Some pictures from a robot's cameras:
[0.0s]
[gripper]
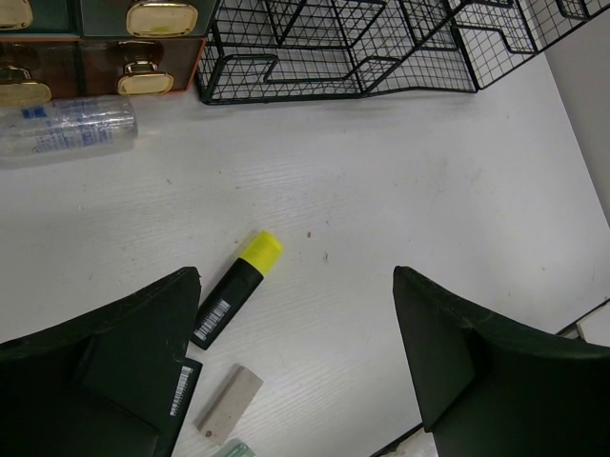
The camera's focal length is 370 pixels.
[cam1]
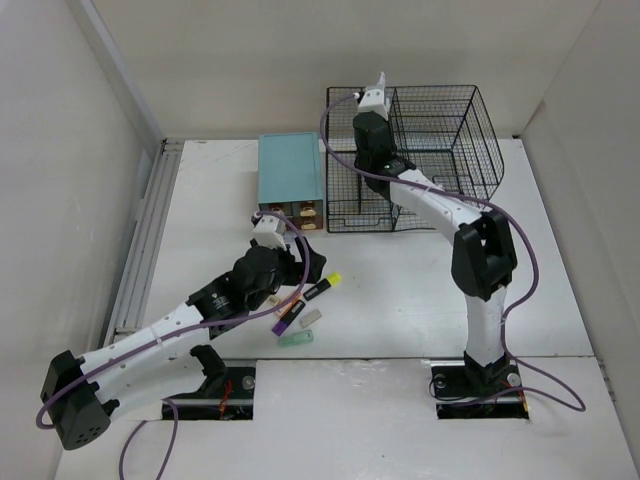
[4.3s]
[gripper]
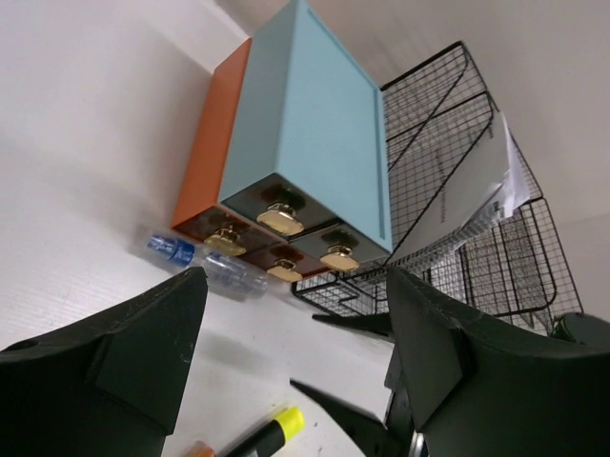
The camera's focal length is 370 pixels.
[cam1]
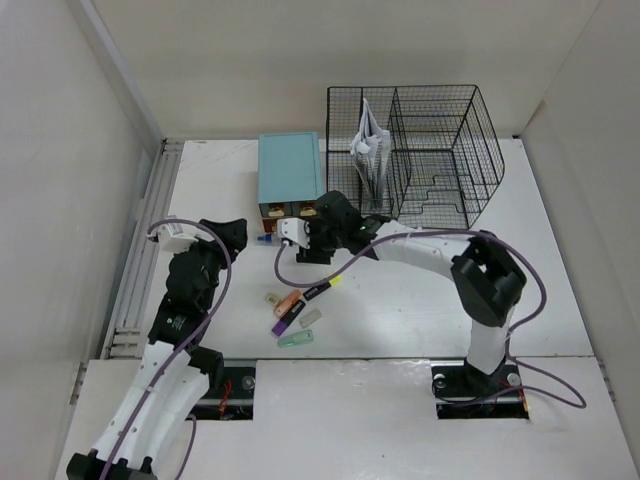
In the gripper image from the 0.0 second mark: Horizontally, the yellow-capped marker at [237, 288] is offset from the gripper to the left.
